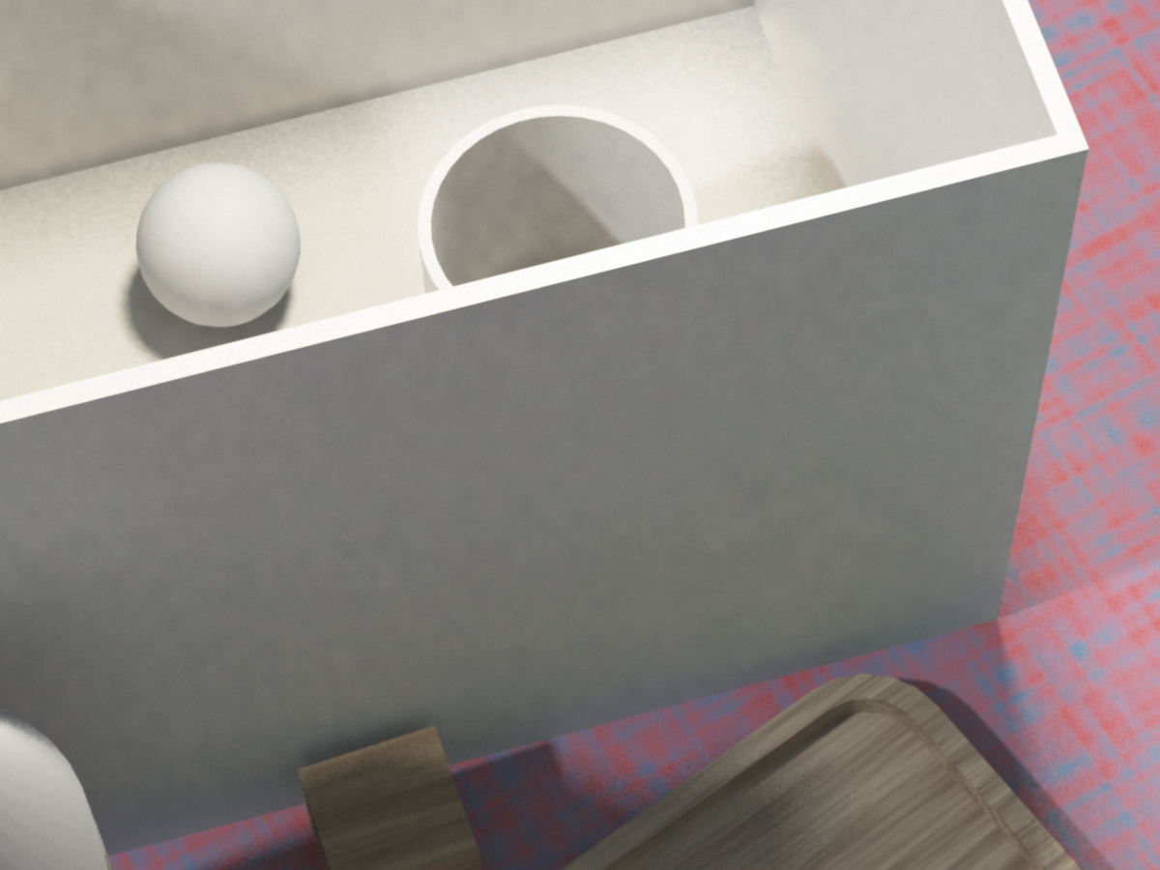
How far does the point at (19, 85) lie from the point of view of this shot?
Approx. 930 millimeters

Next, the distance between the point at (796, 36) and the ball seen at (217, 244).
Approx. 163 millimeters

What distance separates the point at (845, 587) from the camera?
Approx. 863 millimeters

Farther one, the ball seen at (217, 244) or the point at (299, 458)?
The ball seen at (217, 244)

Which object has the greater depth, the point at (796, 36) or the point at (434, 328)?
The point at (796, 36)

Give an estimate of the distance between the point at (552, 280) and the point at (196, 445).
Approx. 80 millimeters

